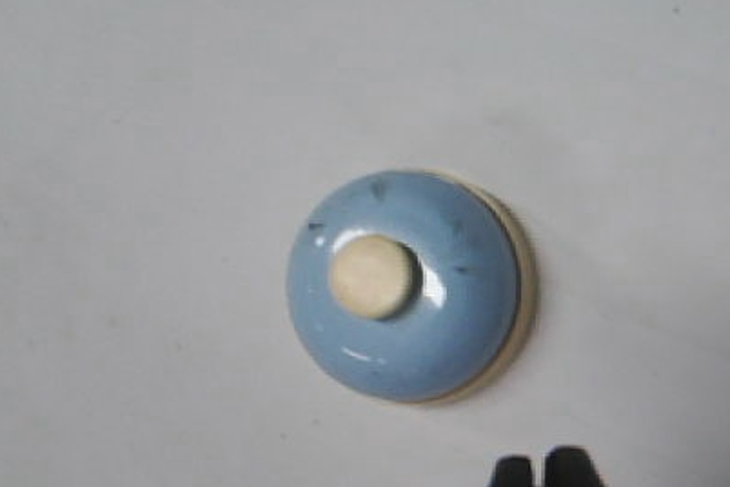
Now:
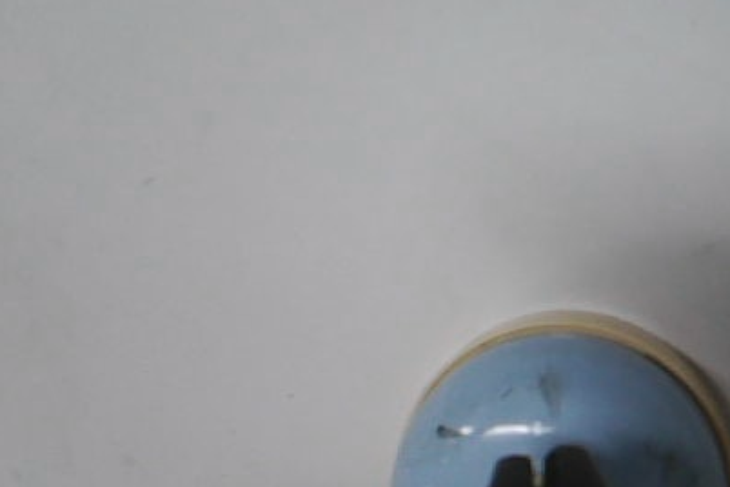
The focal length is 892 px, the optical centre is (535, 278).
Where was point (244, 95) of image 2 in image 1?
[182, 57]
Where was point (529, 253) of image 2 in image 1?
[380, 137]
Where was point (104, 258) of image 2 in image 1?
[91, 180]
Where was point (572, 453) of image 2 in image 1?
on the gripper
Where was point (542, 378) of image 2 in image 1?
[373, 185]
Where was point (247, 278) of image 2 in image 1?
[191, 181]
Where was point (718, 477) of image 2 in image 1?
[497, 243]
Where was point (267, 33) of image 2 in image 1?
[196, 15]
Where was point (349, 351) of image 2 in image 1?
[263, 221]
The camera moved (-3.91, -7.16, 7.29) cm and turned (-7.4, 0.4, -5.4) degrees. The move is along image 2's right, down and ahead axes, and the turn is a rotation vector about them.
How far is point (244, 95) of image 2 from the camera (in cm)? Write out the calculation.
Same point in image 1: (182, 57)
Lens distortion: small
Without the rotation = (182, 57) rotated by (7.4, -0.4, 5.4) degrees = (188, -106)
Parallax in y = -106 - 95 = -201 px
Pixels from centre = -106 - 278 = -384 px
Depth = (focal length · move down - pixels from centre · move ahead) / parallax = (892 · (-7.16) - (-384) · 7.29) / (-201) = (-6386.72 - (-2799.36)) / (-201) = -3587.36 / (-201) = 17.8 cm
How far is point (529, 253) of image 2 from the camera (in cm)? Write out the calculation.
Same point in image 1: (380, 137)
Lens distortion: small
Without the rotation = (380, 137) rotated by (7.4, -0.4, 5.4) degrees = (389, 1)
Parallax in y = 1 - 253 = -252 px
Pixels from centre = 1 - 278 = -277 px
Depth = (focal length · move down - pixels from centre · move ahead) / parallax = (892 · (-7.16) - (-277) · 7.29) / (-252) = (-6386.72 - (-2019.33)) / (-252) = -4367.39 / (-252) = 17.3 cm
